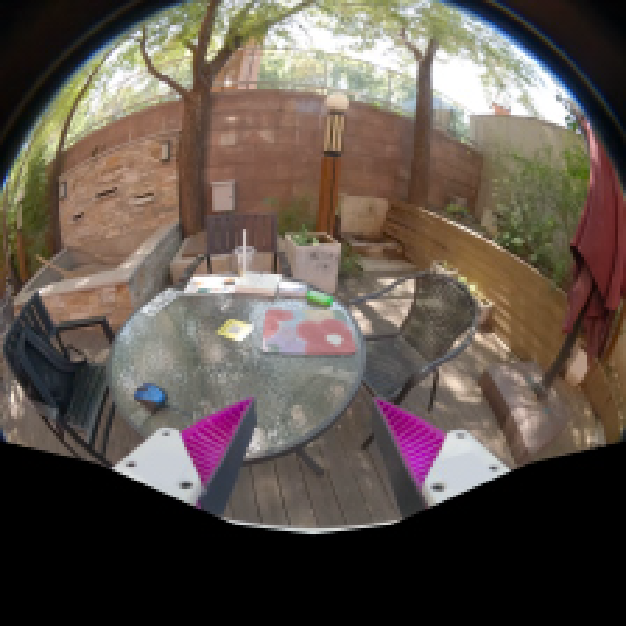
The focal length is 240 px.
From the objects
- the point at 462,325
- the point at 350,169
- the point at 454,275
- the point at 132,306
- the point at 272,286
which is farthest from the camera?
the point at 350,169

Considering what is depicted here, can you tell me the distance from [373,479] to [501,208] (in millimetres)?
3474

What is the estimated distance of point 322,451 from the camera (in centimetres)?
108.0

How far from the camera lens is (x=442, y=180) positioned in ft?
12.172

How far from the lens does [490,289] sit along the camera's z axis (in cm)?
207.5

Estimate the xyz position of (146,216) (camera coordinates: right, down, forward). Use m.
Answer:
(-2.413, -1.385, 2.715)

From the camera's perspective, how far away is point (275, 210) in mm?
3486

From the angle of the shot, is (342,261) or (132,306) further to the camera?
(342,261)

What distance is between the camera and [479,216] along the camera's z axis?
4230mm

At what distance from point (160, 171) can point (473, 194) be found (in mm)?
5909

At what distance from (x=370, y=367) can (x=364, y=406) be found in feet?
1.291

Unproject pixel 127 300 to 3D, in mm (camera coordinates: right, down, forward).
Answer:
(-1526, -97, 1566)

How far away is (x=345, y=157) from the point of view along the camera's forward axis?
125.96 inches

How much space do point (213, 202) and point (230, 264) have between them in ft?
4.476

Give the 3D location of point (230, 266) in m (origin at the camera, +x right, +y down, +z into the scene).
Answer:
(-0.850, -0.466, 2.386)

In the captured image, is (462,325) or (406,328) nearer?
(462,325)

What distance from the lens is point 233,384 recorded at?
52.9cm

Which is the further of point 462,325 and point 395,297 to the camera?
point 395,297

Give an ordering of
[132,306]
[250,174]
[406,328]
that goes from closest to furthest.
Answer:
[406,328] < [132,306] < [250,174]

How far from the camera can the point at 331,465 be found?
1.015 m

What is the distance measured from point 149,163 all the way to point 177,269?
1.842m

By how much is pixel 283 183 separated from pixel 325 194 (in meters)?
1.293

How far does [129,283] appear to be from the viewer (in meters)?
1.548
